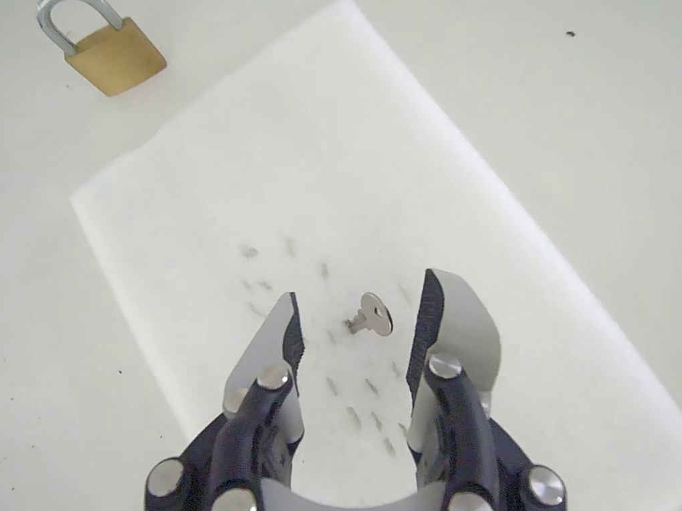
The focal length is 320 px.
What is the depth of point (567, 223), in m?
0.139
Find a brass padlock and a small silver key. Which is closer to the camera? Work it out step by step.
Brass padlock: pixel (108, 50), depth ≈ 17.0 cm
Small silver key: pixel (371, 316), depth ≈ 14.7 cm
Compare the depths: 14.7 < 17.0
Closer: small silver key
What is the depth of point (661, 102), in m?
0.140
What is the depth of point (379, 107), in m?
0.160
